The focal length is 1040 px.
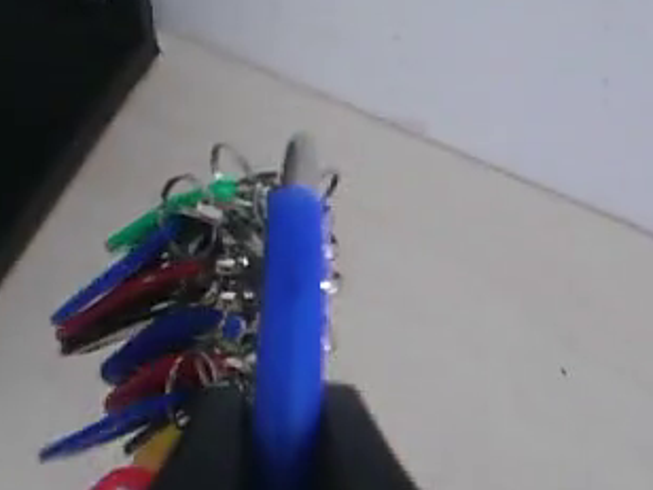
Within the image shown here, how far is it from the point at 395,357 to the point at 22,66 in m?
0.251

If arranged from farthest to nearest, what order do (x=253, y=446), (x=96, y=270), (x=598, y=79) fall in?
(x=96, y=270) → (x=598, y=79) → (x=253, y=446)

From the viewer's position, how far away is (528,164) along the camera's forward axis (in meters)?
0.531

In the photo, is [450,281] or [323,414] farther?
[450,281]

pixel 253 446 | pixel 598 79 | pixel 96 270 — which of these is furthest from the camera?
pixel 96 270

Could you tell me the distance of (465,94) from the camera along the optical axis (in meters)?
0.509

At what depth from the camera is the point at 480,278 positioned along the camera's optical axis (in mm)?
516

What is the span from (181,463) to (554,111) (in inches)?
16.41

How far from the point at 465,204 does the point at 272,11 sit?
140 millimetres

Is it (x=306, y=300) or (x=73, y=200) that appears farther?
(x=73, y=200)

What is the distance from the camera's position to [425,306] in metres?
0.509

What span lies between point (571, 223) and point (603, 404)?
95 mm

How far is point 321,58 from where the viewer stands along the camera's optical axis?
0.541 meters

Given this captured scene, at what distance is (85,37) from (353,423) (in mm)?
493

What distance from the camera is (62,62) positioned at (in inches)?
21.75

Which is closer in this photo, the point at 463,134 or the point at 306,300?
the point at 306,300

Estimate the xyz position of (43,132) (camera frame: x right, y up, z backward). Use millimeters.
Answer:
(-145, 58, -530)

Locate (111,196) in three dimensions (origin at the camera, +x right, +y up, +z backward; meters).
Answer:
(-0.112, 0.025, -0.537)

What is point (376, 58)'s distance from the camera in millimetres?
519

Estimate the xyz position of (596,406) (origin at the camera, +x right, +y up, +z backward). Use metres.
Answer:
(0.122, -0.072, -0.485)

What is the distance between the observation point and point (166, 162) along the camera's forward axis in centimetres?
54.8

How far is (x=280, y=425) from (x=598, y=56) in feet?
1.227

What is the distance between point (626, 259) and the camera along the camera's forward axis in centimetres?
52.3
